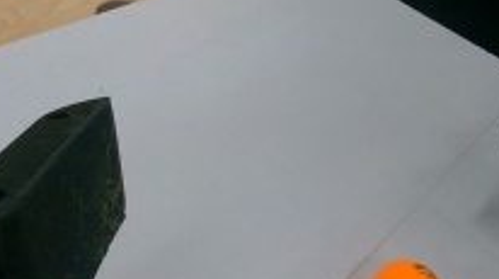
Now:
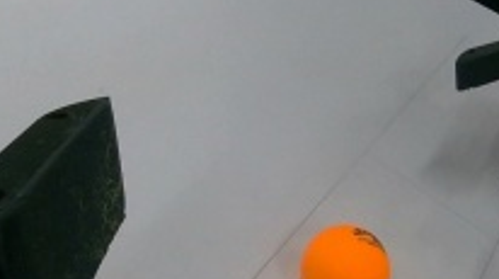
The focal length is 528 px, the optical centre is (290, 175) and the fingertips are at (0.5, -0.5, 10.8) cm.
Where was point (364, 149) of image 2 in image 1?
[421, 198]
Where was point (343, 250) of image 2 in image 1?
out of view
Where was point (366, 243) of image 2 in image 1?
[425, 277]
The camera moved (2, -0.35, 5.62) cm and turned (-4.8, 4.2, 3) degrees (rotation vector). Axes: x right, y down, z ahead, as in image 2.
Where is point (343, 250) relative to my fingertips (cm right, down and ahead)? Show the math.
In image 1: out of view, so can't triangulate
Depth ≈ 22.4 cm
Right of the camera = (x - centre x) × depth / focal length = (343 - 290) × 22.4 / 528 = 2.2 cm
Down from the camera = (y - centre y) × depth / focal length = (250 - 175) × 22.4 / 528 = 3.2 cm
Offset = (right, down, depth) - fingertips = (2.2, 3.2, 22.4) - (0.5, -0.5, 10.8) = (1.7, 3.7, 11.6) cm
Between the fingers? no
